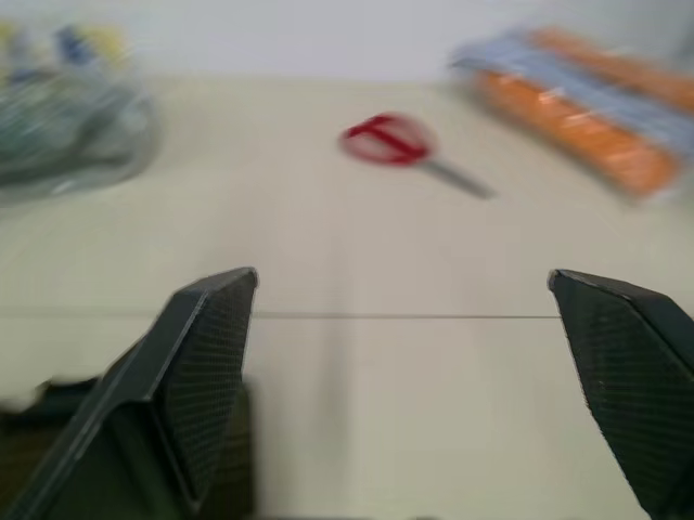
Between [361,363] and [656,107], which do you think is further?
[656,107]

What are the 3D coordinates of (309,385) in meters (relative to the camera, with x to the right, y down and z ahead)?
(-0.019, 0.073, 0.248)

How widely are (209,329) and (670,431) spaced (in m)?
0.07

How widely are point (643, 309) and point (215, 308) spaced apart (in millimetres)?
72

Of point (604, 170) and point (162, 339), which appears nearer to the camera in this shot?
point (162, 339)

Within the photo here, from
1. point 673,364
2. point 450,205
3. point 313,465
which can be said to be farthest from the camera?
point 450,205

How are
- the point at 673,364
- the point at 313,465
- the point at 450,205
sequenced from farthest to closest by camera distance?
1. the point at 450,205
2. the point at 313,465
3. the point at 673,364

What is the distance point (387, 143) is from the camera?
1.521 ft

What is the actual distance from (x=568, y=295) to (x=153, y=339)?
0.08 meters

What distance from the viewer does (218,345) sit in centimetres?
7.6

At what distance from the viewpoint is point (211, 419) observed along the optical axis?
0.237 ft

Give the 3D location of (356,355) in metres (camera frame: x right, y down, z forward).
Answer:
(0.009, 0.059, 0.265)

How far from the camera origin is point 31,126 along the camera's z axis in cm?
35.8

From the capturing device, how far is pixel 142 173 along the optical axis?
40.6 centimetres

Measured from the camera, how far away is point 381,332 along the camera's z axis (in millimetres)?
280

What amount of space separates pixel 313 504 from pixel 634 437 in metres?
0.17

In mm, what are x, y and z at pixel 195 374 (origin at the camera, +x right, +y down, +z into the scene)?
(-23, 18, 67)

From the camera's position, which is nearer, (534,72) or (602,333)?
(602,333)

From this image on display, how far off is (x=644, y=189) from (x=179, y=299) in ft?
1.59

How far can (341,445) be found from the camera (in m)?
0.22

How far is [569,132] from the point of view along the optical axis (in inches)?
16.94

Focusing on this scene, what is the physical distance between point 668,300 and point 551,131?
0.43 metres

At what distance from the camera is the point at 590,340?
0.277 ft
